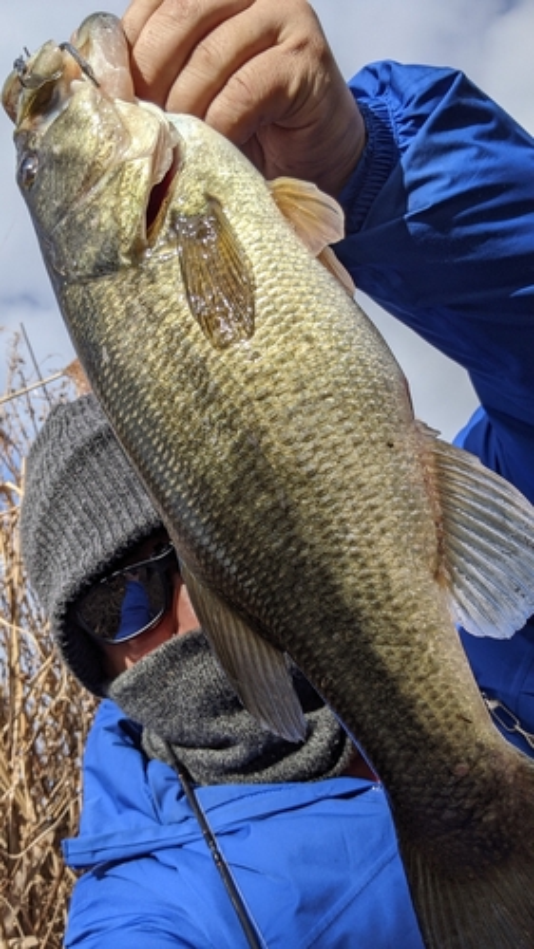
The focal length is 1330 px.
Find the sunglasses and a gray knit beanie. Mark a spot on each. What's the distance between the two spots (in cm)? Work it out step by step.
Sunglasses: at (130, 598), depth ≈ 81.2 cm
Gray knit beanie: at (78, 521), depth ≈ 82.6 cm
Offset across the image ≈ 5.8 cm
Depth offset = 82.6 - 81.2 = 1.4 cm
Distance = sqrt(offset across the image^2 + depth offset^2) = sqrt(5.8^2 + 1.4^2) = 6.0 cm
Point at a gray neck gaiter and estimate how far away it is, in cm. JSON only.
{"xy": [221, 722], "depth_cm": 77.1}
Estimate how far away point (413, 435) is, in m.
0.504
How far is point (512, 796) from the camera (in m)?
0.503
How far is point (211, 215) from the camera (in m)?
0.523
